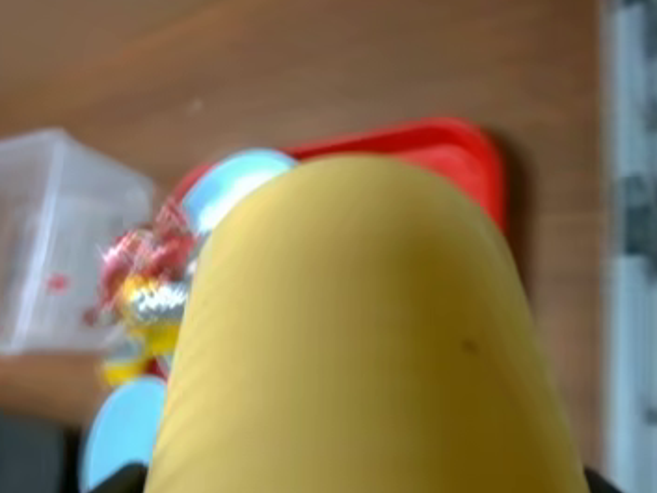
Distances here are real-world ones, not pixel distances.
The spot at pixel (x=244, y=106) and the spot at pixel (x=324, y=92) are 8.7 centimeters apart.
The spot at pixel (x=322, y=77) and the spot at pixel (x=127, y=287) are 21.7 centimeters apart.
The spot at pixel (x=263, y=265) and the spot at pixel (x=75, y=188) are 45.1 centimeters apart.
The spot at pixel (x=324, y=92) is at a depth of 45.6 centimeters.
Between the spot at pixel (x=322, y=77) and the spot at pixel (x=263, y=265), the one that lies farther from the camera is the spot at pixel (x=322, y=77).
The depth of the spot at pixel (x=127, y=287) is 46.4 centimeters.
